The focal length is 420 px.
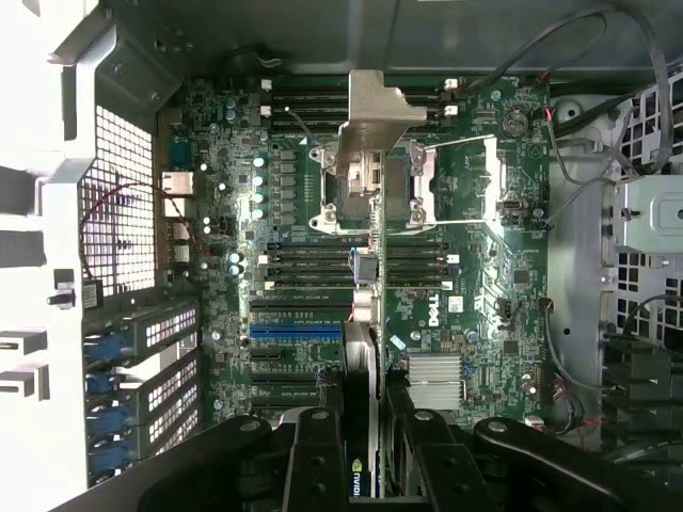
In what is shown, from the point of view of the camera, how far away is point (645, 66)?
318 mm

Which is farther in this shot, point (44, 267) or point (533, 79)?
point (44, 267)

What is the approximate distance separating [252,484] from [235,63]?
0.996 ft

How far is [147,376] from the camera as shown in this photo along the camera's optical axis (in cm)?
25.5

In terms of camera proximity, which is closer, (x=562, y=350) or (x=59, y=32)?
(x=59, y=32)

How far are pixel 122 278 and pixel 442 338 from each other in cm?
23.9

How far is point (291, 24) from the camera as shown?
26.6cm

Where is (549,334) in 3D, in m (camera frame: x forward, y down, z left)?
(0.307, 0.054, -0.153)

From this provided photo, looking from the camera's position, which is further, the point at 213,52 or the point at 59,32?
the point at 213,52

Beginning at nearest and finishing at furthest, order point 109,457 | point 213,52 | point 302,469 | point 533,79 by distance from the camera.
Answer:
point 302,469 < point 109,457 < point 213,52 < point 533,79

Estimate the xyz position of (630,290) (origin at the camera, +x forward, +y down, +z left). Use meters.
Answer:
(0.328, 0.023, -0.229)

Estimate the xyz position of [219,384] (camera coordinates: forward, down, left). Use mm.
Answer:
(348, 103, 101)

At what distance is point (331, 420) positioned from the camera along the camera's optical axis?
107 millimetres

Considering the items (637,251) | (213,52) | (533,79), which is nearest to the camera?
(637,251)

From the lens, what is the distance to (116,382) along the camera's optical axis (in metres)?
0.24

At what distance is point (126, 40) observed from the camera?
216 millimetres

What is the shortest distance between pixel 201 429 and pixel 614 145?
1.359ft

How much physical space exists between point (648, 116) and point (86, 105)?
371 mm

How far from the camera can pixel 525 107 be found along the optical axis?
333 millimetres

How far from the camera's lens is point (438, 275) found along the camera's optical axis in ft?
1.10

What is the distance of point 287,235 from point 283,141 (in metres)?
0.08

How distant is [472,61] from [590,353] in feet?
0.84

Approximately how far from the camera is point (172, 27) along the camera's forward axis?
259 millimetres
